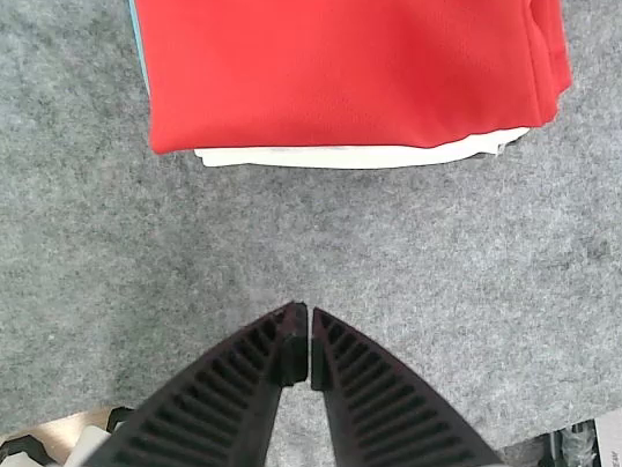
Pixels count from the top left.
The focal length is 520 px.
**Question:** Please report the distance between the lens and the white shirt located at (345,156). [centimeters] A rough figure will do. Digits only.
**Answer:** 21

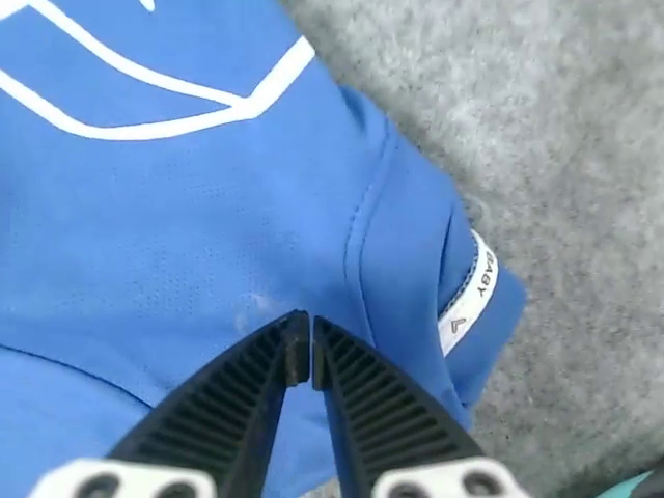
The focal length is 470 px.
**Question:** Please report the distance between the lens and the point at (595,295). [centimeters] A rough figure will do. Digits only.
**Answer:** 16

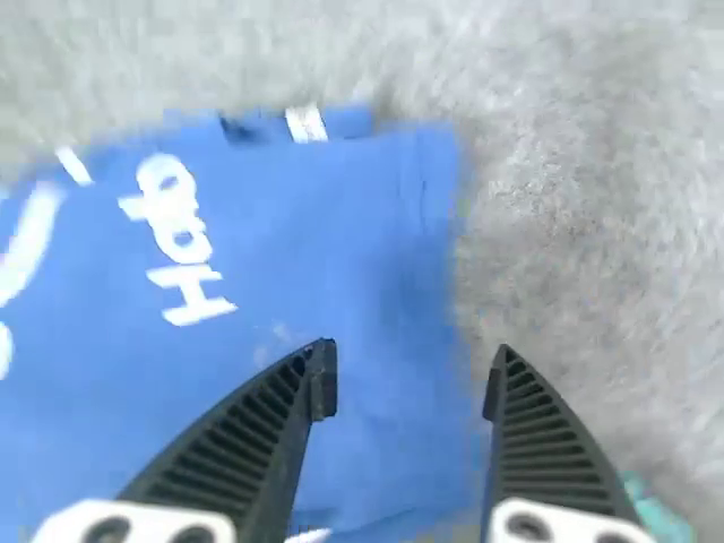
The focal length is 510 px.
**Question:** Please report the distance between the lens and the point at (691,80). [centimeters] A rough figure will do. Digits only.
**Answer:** 20

